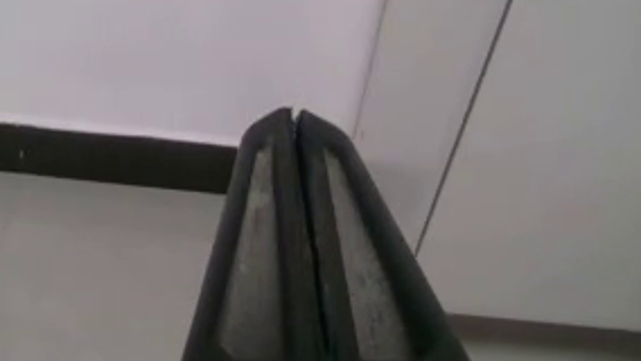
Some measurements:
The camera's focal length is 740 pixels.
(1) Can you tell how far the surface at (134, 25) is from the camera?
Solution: 60.3 cm
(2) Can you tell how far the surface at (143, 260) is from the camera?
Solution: 63.9 cm
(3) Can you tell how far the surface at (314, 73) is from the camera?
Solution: 64.8 cm
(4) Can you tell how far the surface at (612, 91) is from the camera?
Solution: 41.5 cm
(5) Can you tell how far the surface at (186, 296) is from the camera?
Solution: 62.7 cm
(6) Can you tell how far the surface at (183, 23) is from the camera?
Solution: 60.6 cm
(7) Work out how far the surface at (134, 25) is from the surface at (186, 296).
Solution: 23.6 cm
